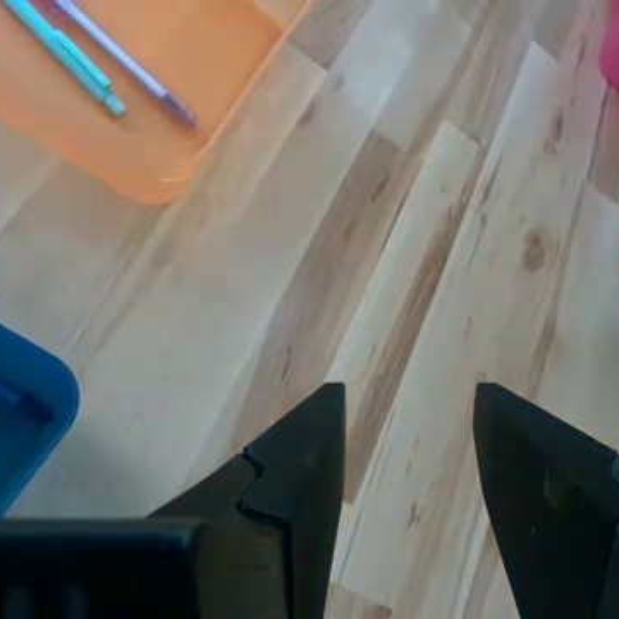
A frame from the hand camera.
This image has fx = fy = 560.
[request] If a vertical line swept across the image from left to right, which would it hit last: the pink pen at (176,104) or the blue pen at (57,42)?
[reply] the pink pen
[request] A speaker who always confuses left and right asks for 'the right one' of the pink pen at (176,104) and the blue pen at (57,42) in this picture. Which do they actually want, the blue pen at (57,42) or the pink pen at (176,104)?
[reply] the blue pen
